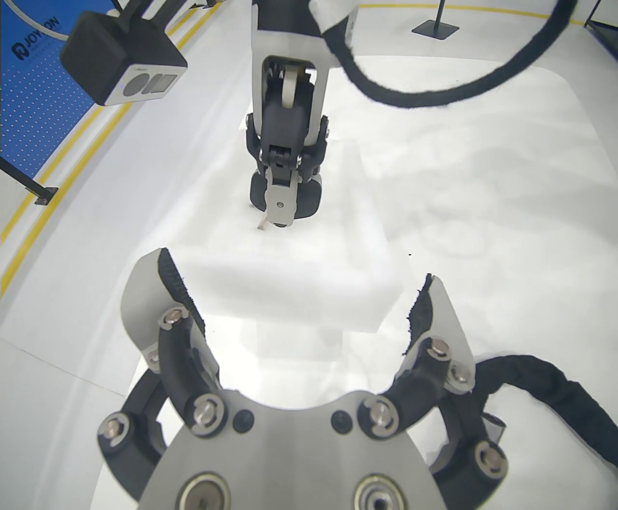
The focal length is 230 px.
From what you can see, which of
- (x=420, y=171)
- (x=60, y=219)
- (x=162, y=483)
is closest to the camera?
(x=162, y=483)

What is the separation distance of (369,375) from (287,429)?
0.199 m

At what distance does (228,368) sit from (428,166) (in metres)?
0.373

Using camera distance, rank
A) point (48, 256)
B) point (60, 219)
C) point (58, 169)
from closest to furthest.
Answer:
point (48, 256)
point (60, 219)
point (58, 169)

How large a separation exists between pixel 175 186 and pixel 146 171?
0.285 meters

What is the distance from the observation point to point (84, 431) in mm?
781

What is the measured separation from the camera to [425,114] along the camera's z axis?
37.0 centimetres

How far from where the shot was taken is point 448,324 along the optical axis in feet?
0.290

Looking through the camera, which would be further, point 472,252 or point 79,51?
point 472,252

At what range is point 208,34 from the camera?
2.168m

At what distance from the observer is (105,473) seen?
8.21 inches

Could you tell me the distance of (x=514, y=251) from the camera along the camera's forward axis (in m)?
0.258

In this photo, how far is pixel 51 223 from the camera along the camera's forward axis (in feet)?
4.252

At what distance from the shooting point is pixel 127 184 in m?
1.332

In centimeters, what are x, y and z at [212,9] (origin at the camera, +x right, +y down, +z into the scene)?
(-97.7, -292.9, 248.1)

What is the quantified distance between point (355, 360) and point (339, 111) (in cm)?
39.8

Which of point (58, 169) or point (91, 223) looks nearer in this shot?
point (91, 223)

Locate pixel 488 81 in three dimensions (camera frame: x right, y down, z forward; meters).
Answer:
(0.058, -0.053, 0.063)

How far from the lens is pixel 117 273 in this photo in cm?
106.7

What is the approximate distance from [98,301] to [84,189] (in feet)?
2.786

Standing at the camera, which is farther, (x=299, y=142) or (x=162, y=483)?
(x=299, y=142)

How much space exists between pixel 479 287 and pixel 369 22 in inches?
102.82

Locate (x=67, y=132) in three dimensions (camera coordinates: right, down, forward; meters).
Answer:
(-1.612, -0.894, 1.492)
